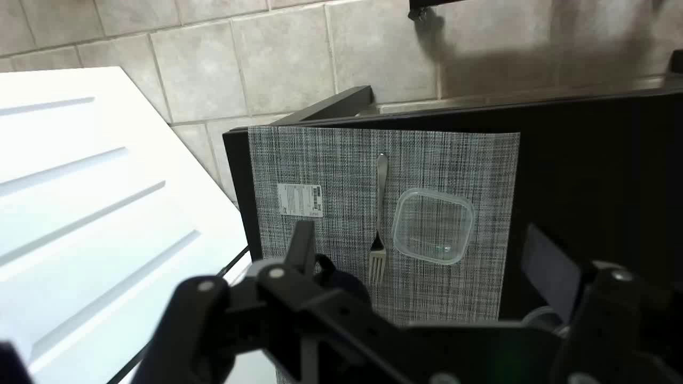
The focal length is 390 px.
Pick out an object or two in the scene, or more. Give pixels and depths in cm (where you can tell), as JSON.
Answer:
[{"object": "white label", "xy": [300, 199], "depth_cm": 52.4}, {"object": "grey woven placemat", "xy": [346, 160], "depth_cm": 48.8}, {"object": "clear square container", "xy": [434, 226]}, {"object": "fork", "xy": [379, 213], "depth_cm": 49.9}]

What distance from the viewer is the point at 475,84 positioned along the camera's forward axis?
3.413 feet

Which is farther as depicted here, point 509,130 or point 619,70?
point 619,70

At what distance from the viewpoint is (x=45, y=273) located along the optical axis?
857mm

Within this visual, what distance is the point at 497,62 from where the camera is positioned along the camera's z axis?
1.003 metres

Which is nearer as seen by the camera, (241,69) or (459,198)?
(459,198)

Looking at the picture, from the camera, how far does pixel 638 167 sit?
407mm

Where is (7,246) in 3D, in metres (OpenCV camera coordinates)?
(-0.707, 0.110, 0.823)

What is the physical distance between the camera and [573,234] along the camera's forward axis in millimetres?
449

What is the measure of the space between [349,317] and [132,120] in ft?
4.563

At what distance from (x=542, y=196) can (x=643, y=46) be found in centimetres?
74.3

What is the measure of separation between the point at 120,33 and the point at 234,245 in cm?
79.8

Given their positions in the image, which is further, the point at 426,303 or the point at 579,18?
the point at 579,18

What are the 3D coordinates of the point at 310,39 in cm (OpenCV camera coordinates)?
(-9.6, -44.7, 113.0)

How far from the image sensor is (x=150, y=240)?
110.3cm

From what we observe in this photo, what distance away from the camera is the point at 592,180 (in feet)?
1.387

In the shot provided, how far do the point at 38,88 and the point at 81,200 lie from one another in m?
0.342

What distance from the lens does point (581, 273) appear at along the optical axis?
0.407ft
